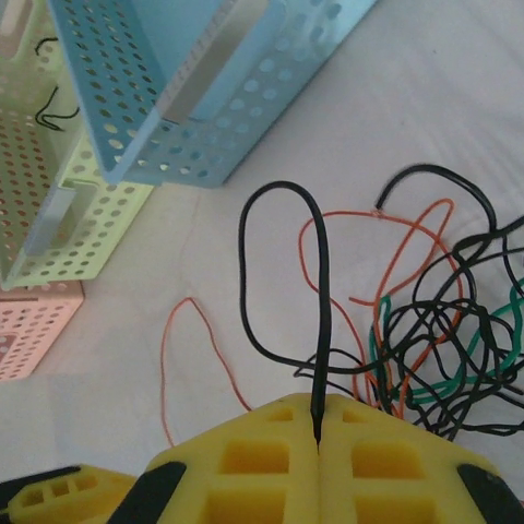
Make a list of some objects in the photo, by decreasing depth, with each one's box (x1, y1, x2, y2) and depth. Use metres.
- green wire: [369, 296, 392, 381]; 0.229 m
- blue plastic basket: [49, 0, 377, 187]; 0.217 m

